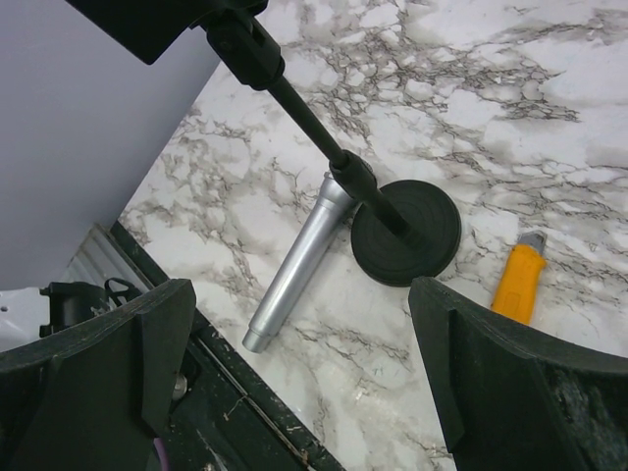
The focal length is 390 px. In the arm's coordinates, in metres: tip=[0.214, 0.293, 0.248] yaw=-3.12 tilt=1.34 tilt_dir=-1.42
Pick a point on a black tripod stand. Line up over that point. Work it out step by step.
Black tripod stand: pixel (406, 223)
Spot straight below the gripper: (440, 358)
Gap right in the image ≈ -0.009 m
Gap up in the image ≈ 0.124 m
Image right, in the arm's axes = (cos(yaw), sin(yaw)) = (cos(-3.12), sin(-3.12)) = (-1.000, -0.022)
Image up, in the arm's axes = (-sin(yaw), cos(yaw)) = (0.022, -1.000)
Move = gap right × image right + gap up × image up = -0.009 × (-1.000, -0.022) + 0.124 × (0.022, -1.000) = (0.012, -0.124) m
Target = tip + move = (0.214, 0.293) + (0.012, -0.124) = (0.226, 0.169) m
Distance to move = √(0.012² + (-0.124)²) = 0.125 m
Lined up already (within 0.02 m)? 0.125 ≥ 0.02, so no
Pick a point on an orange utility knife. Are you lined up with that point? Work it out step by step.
Orange utility knife: pixel (515, 294)
Spot straight below the gripper: (440, 358)
Gap right in the image ≈ 0.070 m
Gap up in the image ≈ 0.042 m
Image right, in the arm's axes = (cos(yaw), sin(yaw)) = (cos(-3.12), sin(-3.12)) = (-1.000, -0.022)
Image up, in the arm's axes = (-sin(yaw), cos(yaw)) = (0.022, -1.000)
Move = gap right × image right + gap up × image up = 0.070 × (-1.000, -0.022) + 0.042 × (0.022, -1.000) = (-0.069, -0.044) m
Target = tip + move = (0.214, 0.293) + (-0.069, -0.044) = (0.145, 0.249) m
Distance to move = √((-0.069)² + (-0.044)²) = 0.082 m
Lined up (within 0.02 m)? 0.082 ≥ 0.02, so no
